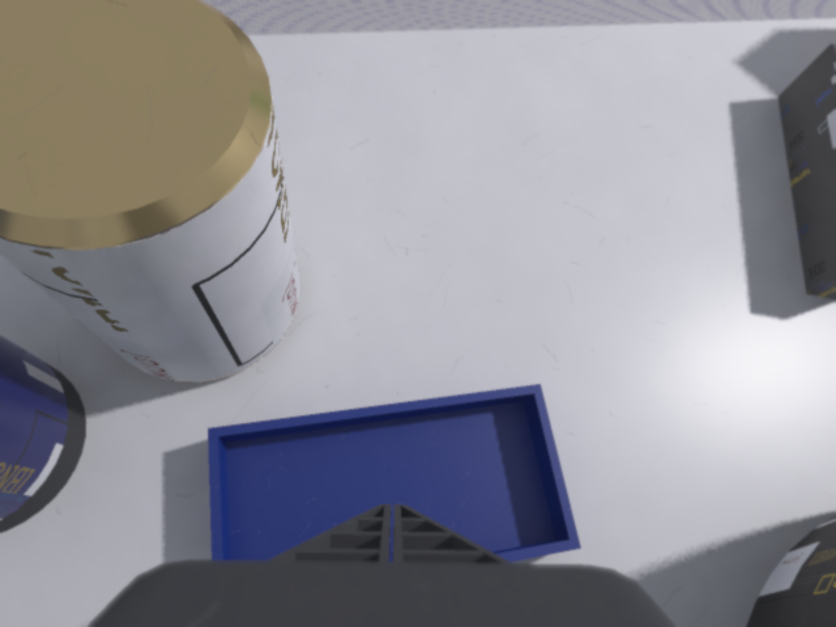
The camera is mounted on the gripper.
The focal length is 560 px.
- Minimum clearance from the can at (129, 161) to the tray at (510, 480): 0.020 m
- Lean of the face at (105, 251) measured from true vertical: 2 degrees
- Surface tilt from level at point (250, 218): 90 degrees
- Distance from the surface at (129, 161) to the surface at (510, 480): 0.159 m
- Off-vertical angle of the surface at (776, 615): 13 degrees
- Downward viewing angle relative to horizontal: 67 degrees
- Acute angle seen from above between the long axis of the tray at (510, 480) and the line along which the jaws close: 10 degrees
